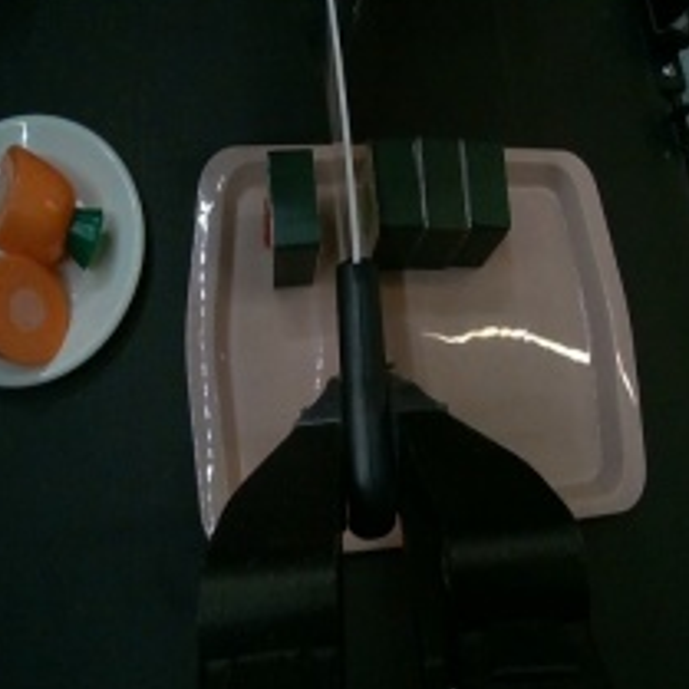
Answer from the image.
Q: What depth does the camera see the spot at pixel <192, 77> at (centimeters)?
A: 25.3 centimeters
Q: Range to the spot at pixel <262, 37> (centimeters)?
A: 26.3 centimeters
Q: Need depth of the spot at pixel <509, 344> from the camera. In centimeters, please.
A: 25.4 centimeters
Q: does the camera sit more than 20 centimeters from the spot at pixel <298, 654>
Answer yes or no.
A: No
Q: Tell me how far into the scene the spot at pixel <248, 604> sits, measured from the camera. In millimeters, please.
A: 71 millimeters
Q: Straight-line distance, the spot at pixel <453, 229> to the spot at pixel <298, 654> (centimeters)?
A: 17.6 centimeters
